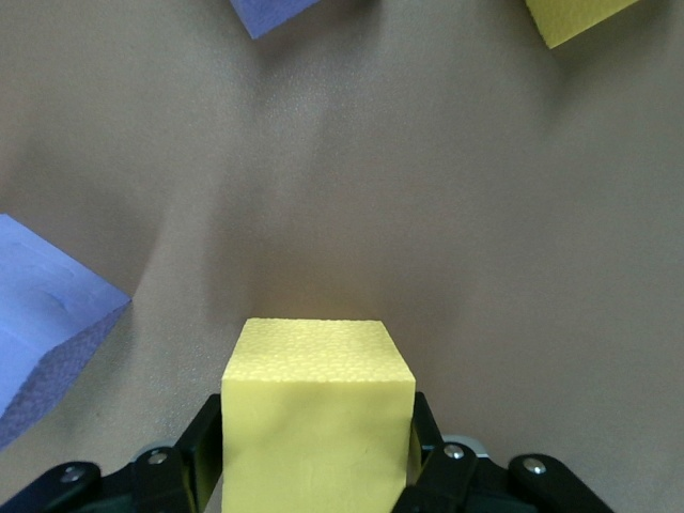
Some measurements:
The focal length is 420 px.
1. From the camera's point of view, is pixel (311, 203) more than 40cm away? Reply YES or NO.
NO
2. what is distance between pixel (358, 432) and pixel (405, 341)
approx. 6.8cm
3. What is the depth value of pixel (399, 280)?
approx. 18.4cm
4. How much distance separates the camera from pixel (553, 100)?
approx. 17.7cm
5. Guess how far pixel (405, 341) is from the lens.
approx. 19.0cm
6. In terms of depth, which comes first from the camera: pixel (358, 432) or pixel (506, 172)?
pixel (358, 432)
7. I want to know how far pixel (269, 306) is from the camera.
approx. 18.1cm
